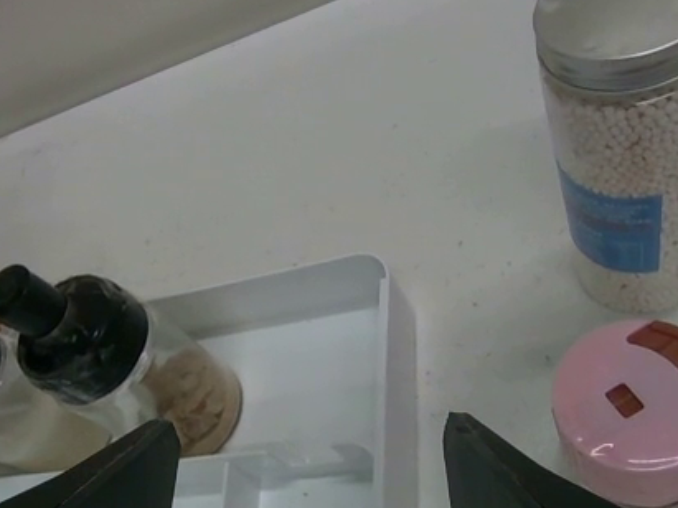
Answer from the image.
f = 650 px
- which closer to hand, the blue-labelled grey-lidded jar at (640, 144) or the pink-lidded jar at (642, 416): pink-lidded jar
